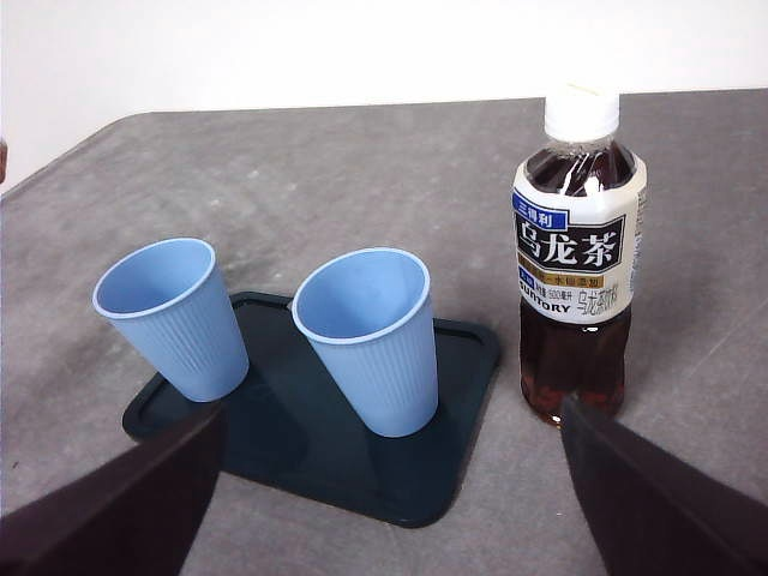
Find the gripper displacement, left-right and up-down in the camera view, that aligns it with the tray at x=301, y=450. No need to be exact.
0.06 m to the left, 0.16 m down

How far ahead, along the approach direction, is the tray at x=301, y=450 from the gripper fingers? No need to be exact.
0.20 m

